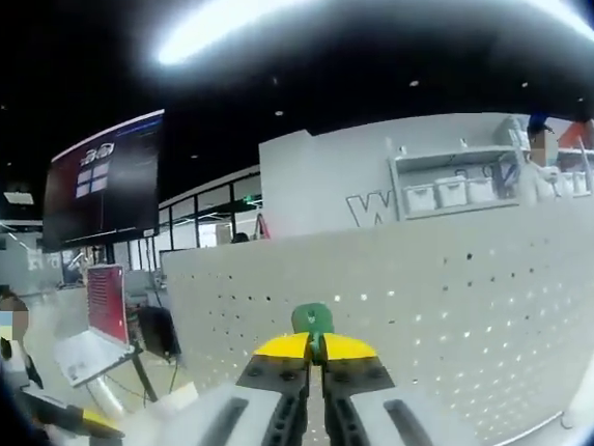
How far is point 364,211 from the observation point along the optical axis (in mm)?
2610

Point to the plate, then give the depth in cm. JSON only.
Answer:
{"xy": [455, 308], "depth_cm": 15.0}

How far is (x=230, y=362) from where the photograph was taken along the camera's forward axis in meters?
0.255

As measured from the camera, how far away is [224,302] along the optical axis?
0.256 m

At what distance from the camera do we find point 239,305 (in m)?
0.245

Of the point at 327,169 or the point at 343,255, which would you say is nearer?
the point at 343,255

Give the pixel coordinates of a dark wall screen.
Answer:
(104,188)

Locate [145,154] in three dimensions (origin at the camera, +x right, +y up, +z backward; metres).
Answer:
(-0.404, 0.185, -0.460)

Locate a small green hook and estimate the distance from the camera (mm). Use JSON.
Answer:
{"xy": [312, 317], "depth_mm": 125}

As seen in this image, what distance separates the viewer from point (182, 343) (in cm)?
30.3

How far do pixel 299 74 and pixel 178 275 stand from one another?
2.261 metres

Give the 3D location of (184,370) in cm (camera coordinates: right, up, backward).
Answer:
(-120.9, -150.0, -166.6)

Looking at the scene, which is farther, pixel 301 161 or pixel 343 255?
pixel 301 161

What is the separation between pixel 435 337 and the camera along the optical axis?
156mm

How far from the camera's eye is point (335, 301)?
0.651ft

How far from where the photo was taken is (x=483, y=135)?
6.461 ft

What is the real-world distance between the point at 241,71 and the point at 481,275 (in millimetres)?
2352

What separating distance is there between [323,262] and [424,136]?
9.537 feet

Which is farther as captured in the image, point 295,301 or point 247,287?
point 247,287

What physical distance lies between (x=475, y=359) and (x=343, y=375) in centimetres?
19.6
